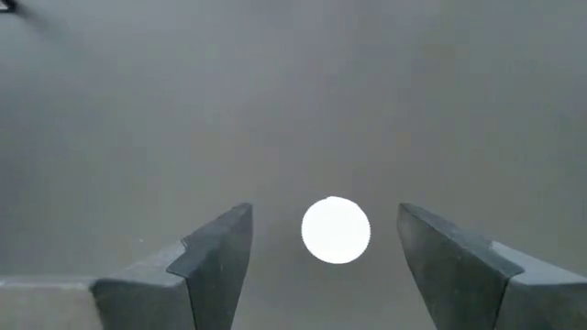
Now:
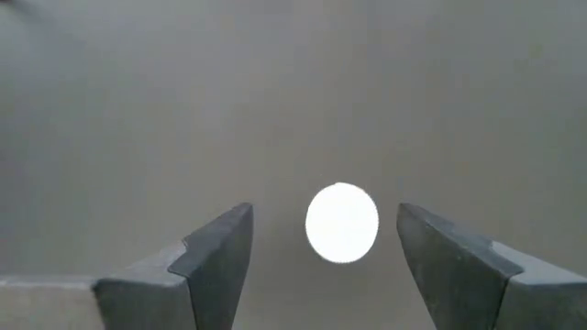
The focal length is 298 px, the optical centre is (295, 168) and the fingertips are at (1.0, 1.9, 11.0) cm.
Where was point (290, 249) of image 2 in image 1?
[288, 250]
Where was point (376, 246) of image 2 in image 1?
[372, 247]
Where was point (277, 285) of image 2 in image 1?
[276, 284]
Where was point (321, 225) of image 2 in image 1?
[317, 227]
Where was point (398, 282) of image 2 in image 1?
[392, 282]
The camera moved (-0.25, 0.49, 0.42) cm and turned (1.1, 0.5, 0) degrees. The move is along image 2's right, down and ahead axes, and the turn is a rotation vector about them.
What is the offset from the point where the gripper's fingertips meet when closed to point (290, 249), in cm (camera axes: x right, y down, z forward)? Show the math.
Same point in image 1: (288, 250)
Lens distortion: small
Corrected for the turn = (288, 250) rotated by (-1.1, -0.5, 0) degrees = (285, 256)
Disparity in y = 256 - 249 = 7 px, too small to triangulate
Estimated depth ≈ 16.9 cm
Right of the camera = (x - centre x) × depth / focal length = (290 - 295) × 16.9 / 298 = -0.3 cm
Down from the camera = (y - centre y) × depth / focal length = (249 - 168) × 16.9 / 298 = 4.6 cm
From the fingertips = (right, down, depth) - fingertips = (-0.3, 4.6, 16.9) - (1.0, 1.9, 11.0) = (-1.3, 2.7, 5.9) cm
If I closed now, would that point be between the fingertips? no
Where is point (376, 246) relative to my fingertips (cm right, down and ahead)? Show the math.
Same point in image 1: (372, 247)
Lens distortion: small
Corrected for the turn = (372, 247) rotated by (-1.1, -0.5, 0) degrees = (370, 253)
Disparity in y = 253 - 246 = 7 px, too small to triangulate
Estimated depth ≈ 17.0 cm
Right of the camera = (x - centre x) × depth / focal length = (376 - 295) × 17.0 / 298 = 4.6 cm
Down from the camera = (y - centre y) × depth / focal length = (246 - 168) × 17.0 / 298 = 4.4 cm
From the fingertips = (right, down, depth) - fingertips = (4.6, 4.4, 17.0) - (1.0, 1.9, 11.0) = (3.6, 2.5, 6.0) cm
If I closed now, would that point be between the fingertips? no
